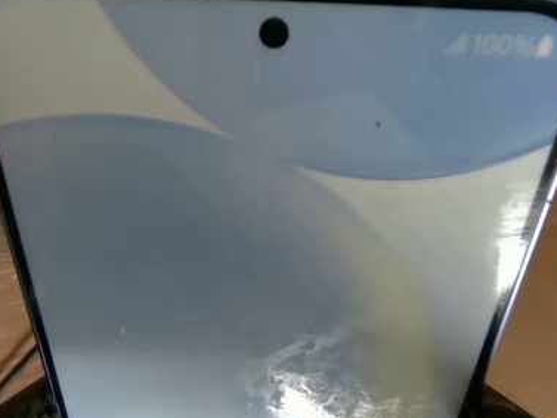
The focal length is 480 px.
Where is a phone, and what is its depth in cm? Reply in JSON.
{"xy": [277, 145], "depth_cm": 6.2}
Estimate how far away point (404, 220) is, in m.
0.067
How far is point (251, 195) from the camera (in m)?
0.066
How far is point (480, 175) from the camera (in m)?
0.063
